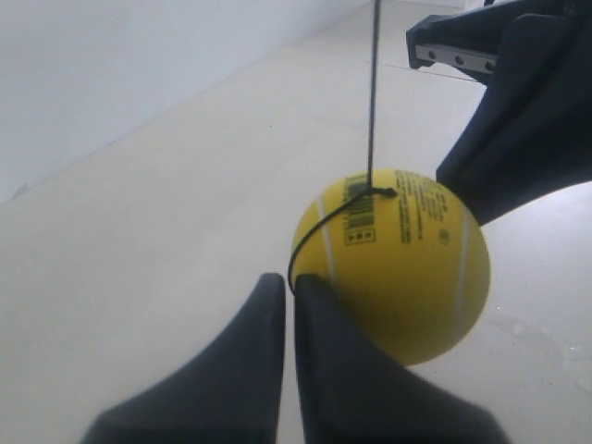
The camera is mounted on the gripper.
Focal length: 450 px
1. How far does the surface at x=493, y=277 lie from the point of view of this shot? (in cm)
42.6
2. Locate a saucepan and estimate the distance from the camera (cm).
not in this picture
